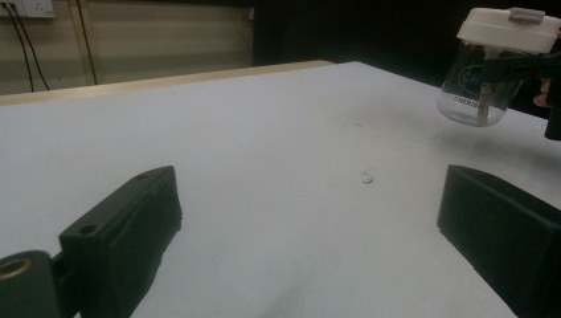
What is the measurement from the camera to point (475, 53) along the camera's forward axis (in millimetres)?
296

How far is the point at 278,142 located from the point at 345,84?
0.920 feet

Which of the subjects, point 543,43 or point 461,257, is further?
point 543,43

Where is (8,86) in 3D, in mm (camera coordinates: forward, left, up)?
(1172, 1117, 298)

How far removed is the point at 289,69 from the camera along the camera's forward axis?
0.654 metres

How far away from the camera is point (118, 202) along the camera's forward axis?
0.230 ft

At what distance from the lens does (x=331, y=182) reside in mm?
265

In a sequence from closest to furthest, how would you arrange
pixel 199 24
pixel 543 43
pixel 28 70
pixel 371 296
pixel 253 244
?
pixel 371 296
pixel 253 244
pixel 543 43
pixel 28 70
pixel 199 24

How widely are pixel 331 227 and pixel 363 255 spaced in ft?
0.099

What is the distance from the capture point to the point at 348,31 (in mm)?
992

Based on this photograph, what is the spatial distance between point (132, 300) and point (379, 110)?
43.2cm

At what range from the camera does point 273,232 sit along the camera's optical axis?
0.203 metres

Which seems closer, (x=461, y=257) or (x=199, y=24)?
(x=461, y=257)

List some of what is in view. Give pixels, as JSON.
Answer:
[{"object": "clear jar", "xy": [480, 85]}]

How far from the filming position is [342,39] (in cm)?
103.2

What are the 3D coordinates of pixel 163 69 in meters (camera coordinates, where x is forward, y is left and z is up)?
(1.619, 0.664, 0.508)

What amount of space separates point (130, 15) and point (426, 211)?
1592 millimetres

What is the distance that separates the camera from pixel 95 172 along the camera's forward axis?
0.778ft
